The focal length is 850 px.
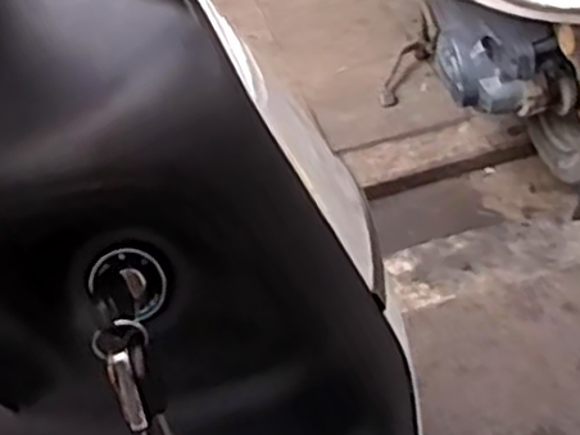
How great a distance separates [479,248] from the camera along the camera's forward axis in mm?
1464

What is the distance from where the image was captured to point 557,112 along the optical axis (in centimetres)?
144.1

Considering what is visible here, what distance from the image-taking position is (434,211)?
1565 millimetres

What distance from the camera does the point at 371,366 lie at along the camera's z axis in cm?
54.0

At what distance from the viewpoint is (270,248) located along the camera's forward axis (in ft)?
1.305

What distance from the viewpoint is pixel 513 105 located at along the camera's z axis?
1.402m

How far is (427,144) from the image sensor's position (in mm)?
1634

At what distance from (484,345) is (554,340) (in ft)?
0.350

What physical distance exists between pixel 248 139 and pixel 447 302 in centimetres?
108.0

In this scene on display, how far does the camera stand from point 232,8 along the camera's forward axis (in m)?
2.196

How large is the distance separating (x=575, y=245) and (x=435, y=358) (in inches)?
13.33

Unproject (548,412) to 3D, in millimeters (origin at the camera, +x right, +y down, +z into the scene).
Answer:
(369, 275, 1193)

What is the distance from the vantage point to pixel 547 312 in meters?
1.321

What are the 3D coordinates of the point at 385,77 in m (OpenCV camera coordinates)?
(0.205, -0.297, 1.771)

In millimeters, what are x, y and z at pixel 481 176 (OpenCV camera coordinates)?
(371, -80, 1607)

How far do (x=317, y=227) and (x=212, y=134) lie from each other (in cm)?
10.5
